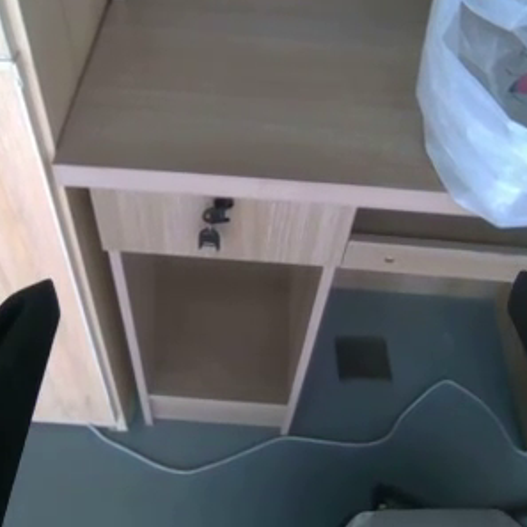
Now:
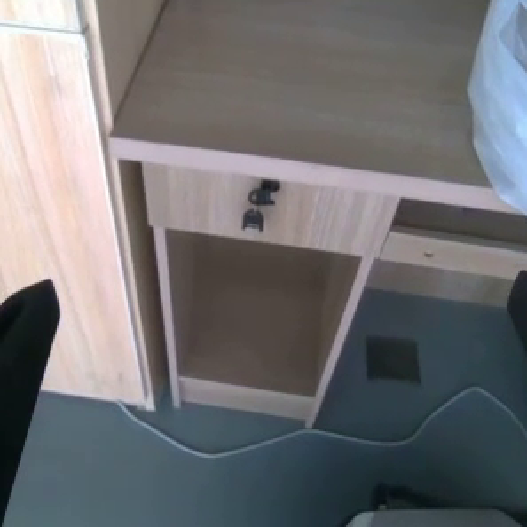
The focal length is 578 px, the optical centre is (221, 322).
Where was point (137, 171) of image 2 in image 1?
[85, 197]
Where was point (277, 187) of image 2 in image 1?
[231, 204]
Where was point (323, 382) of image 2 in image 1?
[296, 388]
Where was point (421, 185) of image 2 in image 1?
[376, 194]
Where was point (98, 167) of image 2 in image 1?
[44, 195]
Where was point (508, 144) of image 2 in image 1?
[460, 148]
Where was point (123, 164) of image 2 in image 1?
[69, 191]
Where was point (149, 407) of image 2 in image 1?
[121, 427]
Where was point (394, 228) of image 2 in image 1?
[353, 236]
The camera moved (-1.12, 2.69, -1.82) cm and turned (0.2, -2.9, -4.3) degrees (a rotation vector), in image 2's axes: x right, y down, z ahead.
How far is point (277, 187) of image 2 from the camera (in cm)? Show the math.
Match in image 1: (231, 204)
Lens distortion: small
Without the rotation = (231, 204) rotated by (-0.2, 2.9, 4.3) degrees = (269, 208)
Parallax in y = 208 - 187 = 21 px
Pixels from centre = 208 - 322 = -114 px
Depth = (focal length × move down - pixels from centre × move ahead) / parallax = (578 × 2.69 - (-114) × (-1.82)) / 21 = (1554.82 - 207.48) / 21 = 1347.34 / 21 = 64.2 cm
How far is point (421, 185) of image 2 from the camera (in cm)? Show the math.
Match in image 1: (376, 194)
Lens distortion: small
Without the rotation = (376, 194) rotated by (-0.2, 2.9, 4.3) degrees = (417, 207)
Parallax in y = 207 - 185 = 22 px
Pixels from centre = 207 - 322 = -115 px
Depth = (focal length × move down - pixels from centre × move ahead) / parallax = (578 × 2.69 - (-115) × (-1.82)) / 22 = (1554.82 - 209.3) / 22 = 1345.52 / 22 = 61.2 cm
